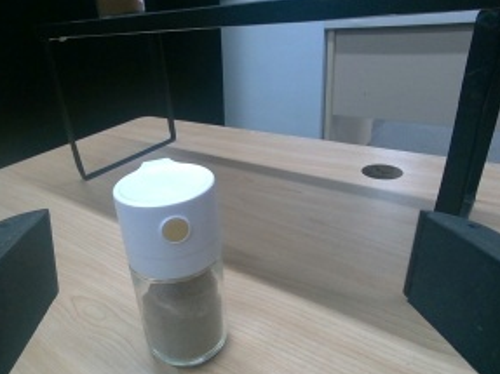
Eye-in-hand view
Check whether the width of the white-capped shaker jar at column 164, row 193 is under 10 centimeters.
a) No
b) Yes
b) Yes
Depth of the white-capped shaker jar at column 164, row 193 from the viewer?
a) 6.2 centimeters
b) 12.7 centimeters
c) 26.2 centimeters
c) 26.2 centimeters
What is the maximum extent of the white-capped shaker jar at column 164, row 193?
a) 11.3 centimeters
b) 17.0 centimeters
b) 17.0 centimeters
